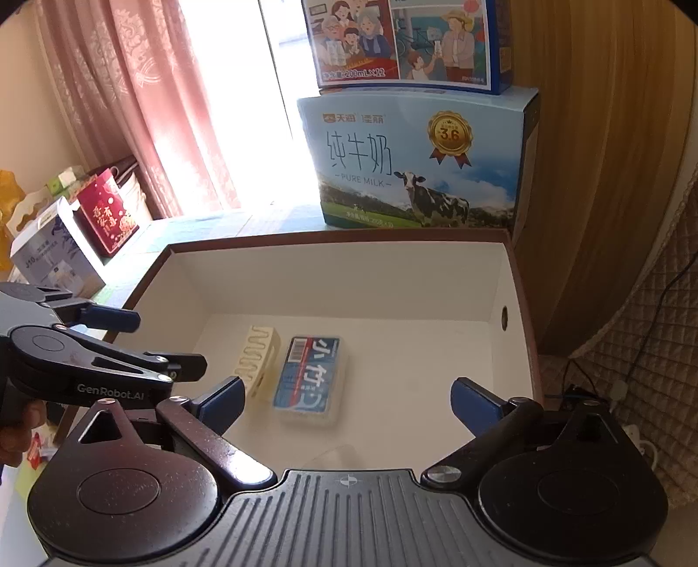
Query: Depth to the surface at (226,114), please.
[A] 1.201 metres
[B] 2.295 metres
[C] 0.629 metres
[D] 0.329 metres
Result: A
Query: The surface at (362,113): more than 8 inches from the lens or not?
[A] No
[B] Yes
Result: B
